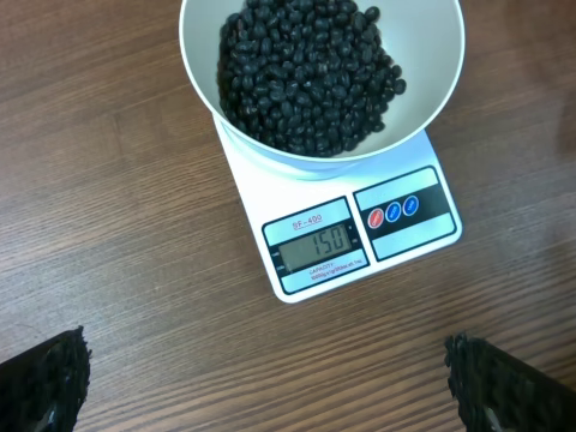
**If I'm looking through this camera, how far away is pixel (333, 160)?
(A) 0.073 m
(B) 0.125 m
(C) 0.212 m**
(C)

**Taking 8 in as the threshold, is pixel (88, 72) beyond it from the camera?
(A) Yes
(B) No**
(A)

